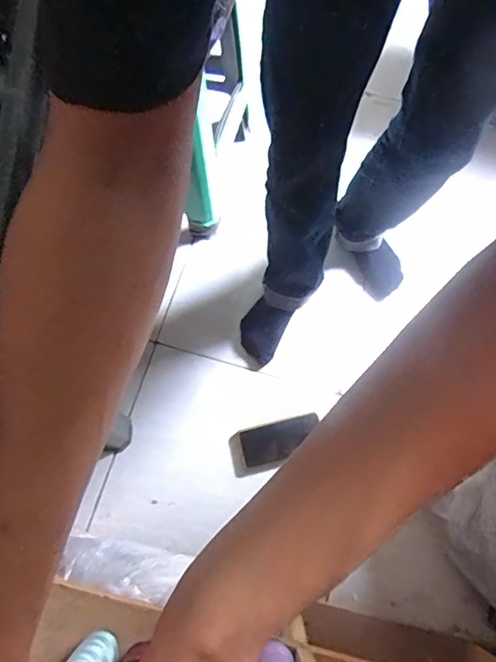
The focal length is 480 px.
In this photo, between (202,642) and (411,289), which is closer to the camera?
(202,642)

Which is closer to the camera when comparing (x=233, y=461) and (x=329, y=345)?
(x=233, y=461)

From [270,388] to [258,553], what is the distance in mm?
815

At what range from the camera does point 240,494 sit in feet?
3.047

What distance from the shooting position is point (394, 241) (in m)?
1.246

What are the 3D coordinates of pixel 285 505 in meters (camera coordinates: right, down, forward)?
(0.016, 0.074, 0.206)

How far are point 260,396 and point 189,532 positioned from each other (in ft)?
0.950

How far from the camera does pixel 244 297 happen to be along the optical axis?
1033 mm

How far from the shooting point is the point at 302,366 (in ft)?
3.373

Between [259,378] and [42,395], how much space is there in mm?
789

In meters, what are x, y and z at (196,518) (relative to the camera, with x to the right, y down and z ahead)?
(-0.094, 0.345, 0.892)

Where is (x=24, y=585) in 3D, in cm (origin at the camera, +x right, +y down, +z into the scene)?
(-9.7, 11.1, 21.4)

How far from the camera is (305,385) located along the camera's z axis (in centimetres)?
101.8

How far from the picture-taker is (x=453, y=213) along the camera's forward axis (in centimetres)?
123.8

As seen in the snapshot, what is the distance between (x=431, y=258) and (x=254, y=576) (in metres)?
1.199

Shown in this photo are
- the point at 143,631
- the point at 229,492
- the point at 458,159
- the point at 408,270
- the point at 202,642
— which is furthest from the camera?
the point at 408,270

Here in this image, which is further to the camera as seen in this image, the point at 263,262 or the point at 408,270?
the point at 408,270

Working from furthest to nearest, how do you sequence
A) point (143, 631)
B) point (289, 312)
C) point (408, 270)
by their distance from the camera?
1. point (408, 270)
2. point (289, 312)
3. point (143, 631)

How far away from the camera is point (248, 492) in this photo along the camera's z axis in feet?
3.066

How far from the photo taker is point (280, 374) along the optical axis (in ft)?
3.332

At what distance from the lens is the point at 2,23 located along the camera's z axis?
562 mm

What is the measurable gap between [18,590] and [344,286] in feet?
3.095
